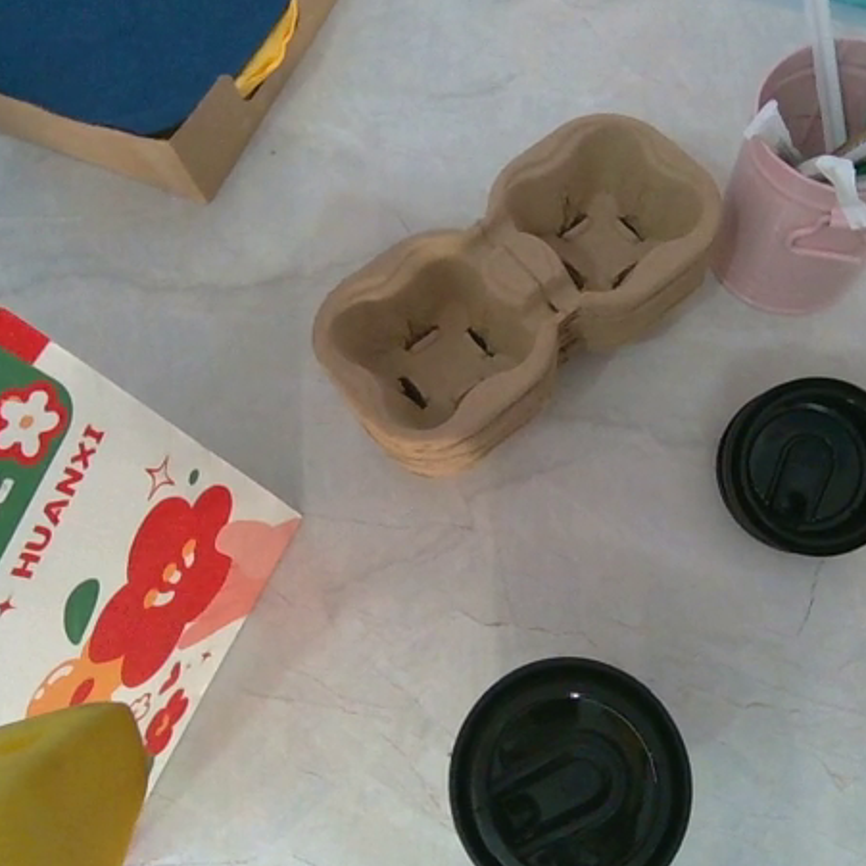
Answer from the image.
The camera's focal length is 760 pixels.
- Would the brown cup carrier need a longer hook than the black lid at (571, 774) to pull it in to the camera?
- Yes.
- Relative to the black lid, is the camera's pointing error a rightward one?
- No.
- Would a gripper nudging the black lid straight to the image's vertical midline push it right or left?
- Left.
